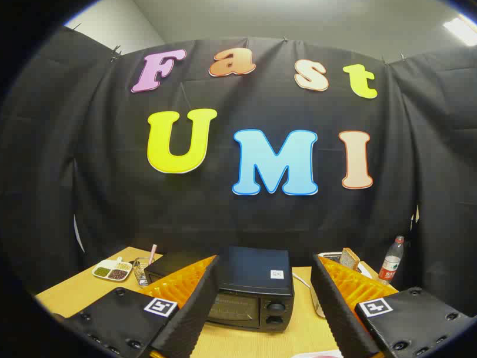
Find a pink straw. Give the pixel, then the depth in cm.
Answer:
[152, 254], 54.8 cm

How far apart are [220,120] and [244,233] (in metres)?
0.541

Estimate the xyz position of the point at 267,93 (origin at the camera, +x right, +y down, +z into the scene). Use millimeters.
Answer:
(112, -435, 752)

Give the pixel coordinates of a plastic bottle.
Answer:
(391, 259)

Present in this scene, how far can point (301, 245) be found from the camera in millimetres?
709

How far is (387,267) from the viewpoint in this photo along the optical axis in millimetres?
421

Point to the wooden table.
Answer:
[255, 353]

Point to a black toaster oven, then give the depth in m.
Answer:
(253, 292), 0.300 m

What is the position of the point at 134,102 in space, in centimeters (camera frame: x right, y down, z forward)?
(-55.8, -44.3, 79.0)

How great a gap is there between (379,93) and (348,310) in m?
1.115

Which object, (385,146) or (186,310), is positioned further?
(385,146)

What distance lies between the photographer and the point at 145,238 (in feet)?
2.483

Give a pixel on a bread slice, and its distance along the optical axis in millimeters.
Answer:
(350, 257), 392 millimeters

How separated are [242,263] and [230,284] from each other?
0.104m

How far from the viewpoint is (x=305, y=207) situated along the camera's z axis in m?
0.716

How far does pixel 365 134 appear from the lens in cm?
70.4

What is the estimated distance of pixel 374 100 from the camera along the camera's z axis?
70.7 centimetres

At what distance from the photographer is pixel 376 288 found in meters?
0.066

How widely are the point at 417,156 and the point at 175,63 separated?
4.545 ft

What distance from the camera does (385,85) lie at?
2.254 feet
